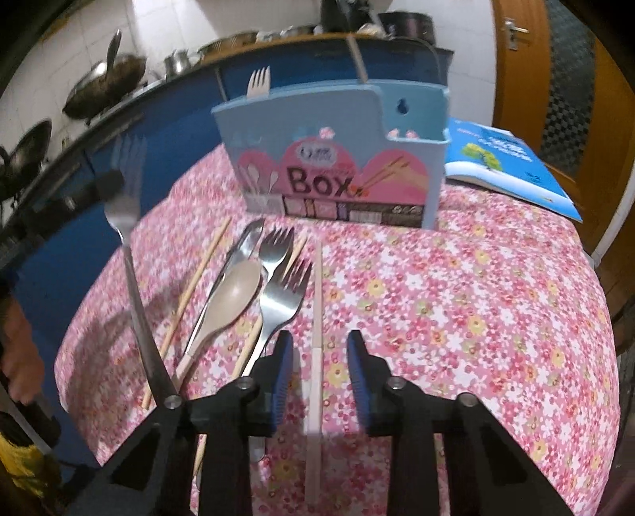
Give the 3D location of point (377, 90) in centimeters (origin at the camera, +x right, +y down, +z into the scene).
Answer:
(3.6, -11.2, 11.2)

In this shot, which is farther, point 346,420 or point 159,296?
point 159,296

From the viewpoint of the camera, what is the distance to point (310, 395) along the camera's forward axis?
119 millimetres

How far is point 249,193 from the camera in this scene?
21.6 cm

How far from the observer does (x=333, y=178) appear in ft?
0.561

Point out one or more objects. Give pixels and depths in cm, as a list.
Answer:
- steel fork [126,222]: 11.0 cm
- pale chopstick [316,302]: 15.3 cm
- blue book [504,163]: 22.6 cm
- beige spoon [234,292]: 16.5 cm

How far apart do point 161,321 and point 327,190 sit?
0.170 metres

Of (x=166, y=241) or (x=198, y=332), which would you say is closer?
(x=198, y=332)

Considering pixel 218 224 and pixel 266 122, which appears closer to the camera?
pixel 266 122

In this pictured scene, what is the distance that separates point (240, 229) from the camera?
0.216 meters

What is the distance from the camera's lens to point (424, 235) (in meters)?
0.175

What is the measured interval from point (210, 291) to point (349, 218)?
127 millimetres

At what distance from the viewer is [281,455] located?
0.100m

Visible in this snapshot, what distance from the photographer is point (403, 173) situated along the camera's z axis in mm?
154

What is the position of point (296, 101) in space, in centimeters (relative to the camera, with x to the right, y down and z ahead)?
(-1.4, -11.5, 13.1)

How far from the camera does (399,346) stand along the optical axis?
0.128 m

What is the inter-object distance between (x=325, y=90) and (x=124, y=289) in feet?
0.848

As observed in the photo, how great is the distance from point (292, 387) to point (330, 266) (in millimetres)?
86
